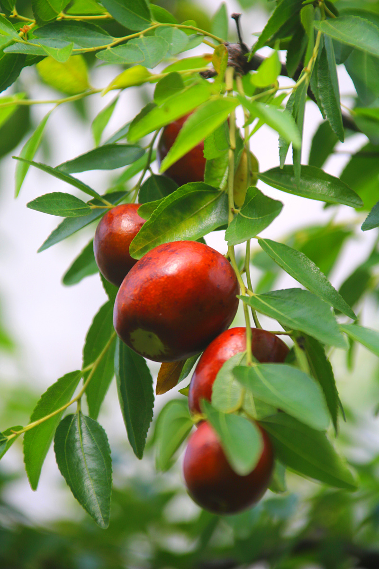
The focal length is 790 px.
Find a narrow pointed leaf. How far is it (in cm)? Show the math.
Pixel: (48, 426)
Endpoints: (31, 484), (67, 373)
Apparent size = √((67 − 31)² + (484 − 373)²) = 117 px
Real size ≈ 3.3 cm
Distance = focal length × real size / apparent size = 790 × 3.3 / 117 = 22.3 cm
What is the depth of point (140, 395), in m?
0.225
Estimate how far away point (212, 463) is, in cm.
17.2
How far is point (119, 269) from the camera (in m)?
0.220
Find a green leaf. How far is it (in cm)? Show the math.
Pixel: (134, 394)
Endpoints: (118, 338), (141, 458)
Apparent size = √((141 − 118)² + (458 − 338)²) = 122 px
Real size ≈ 3.5 cm
Distance = focal length × real size / apparent size = 790 × 3.5 / 122 = 22.7 cm
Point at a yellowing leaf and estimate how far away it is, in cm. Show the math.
Pixel: (65, 74)
Endpoints: (36, 66), (87, 79)
Apparent size = √((87 − 36)² + (79 − 66)²) = 53 px
Real size ≈ 1.8 cm
Distance = focal length × real size / apparent size = 790 × 1.8 / 53 = 26.8 cm
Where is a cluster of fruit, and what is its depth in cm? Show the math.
Pixel: (187, 327)
Endpoints: (165, 128), (241, 509)
Apparent size = √((241 − 165)² + (509 − 128)²) = 389 px
Real size ≈ 9.4 cm
Distance = focal length × real size / apparent size = 790 × 9.4 / 389 = 19.1 cm
